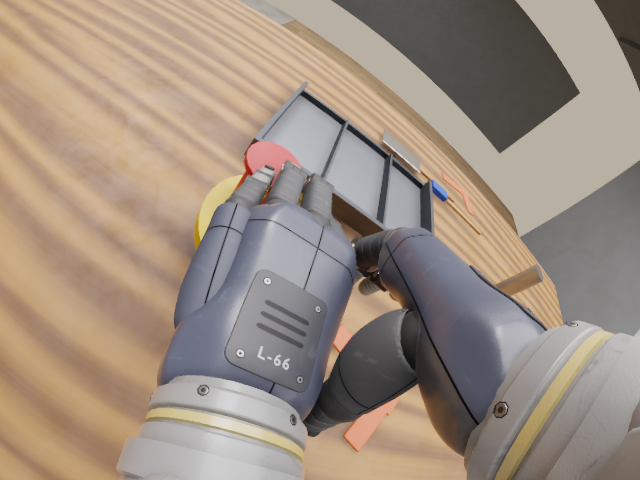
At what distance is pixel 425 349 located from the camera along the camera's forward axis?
79 millimetres

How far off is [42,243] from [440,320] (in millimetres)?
312

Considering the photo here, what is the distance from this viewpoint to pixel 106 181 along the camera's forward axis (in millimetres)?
257

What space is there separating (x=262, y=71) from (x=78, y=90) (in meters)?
0.349

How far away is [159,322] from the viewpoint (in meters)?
0.234

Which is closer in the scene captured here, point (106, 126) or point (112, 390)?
point (112, 390)

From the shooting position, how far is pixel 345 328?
0.344 meters

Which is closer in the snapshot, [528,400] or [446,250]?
[528,400]

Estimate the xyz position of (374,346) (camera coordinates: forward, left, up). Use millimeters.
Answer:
(95, -18, -36)

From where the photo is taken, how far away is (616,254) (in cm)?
232.8

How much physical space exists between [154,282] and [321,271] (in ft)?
0.641

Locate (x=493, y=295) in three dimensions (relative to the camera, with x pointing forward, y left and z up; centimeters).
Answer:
(8.0, -5.3, -1.7)

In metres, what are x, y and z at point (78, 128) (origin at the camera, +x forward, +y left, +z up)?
(0.255, 0.285, 0.131)

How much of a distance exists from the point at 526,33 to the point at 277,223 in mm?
7957

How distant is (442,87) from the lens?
622.5 cm

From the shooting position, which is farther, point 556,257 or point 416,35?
point 416,35

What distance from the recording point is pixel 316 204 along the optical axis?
0.160 meters

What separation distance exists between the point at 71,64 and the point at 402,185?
2.072ft

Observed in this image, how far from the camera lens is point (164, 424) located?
67 millimetres

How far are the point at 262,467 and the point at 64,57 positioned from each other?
53.6 centimetres

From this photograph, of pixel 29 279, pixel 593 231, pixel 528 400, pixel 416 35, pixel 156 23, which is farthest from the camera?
pixel 416 35

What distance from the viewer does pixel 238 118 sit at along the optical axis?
41.5 cm

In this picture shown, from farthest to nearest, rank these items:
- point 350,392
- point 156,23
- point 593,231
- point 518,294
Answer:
1. point 593,231
2. point 518,294
3. point 156,23
4. point 350,392
